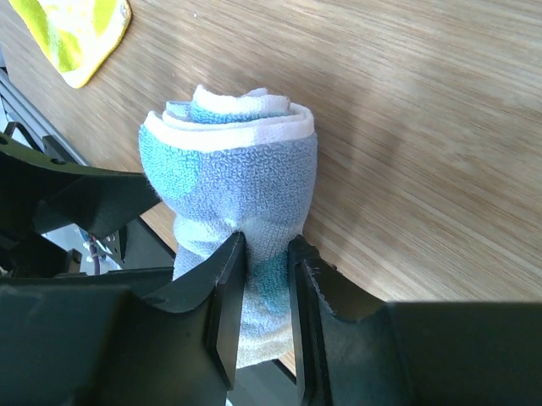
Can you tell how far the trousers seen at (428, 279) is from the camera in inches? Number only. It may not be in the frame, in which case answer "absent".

absent

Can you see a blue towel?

Yes.

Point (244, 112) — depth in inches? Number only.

4.5

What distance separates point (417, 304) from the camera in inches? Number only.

1.3

